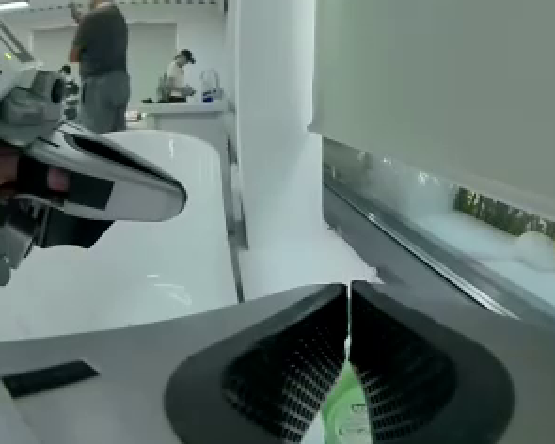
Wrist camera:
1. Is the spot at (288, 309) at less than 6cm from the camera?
no
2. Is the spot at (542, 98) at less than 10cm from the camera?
no
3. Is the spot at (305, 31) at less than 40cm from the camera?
no
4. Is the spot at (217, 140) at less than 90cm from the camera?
no
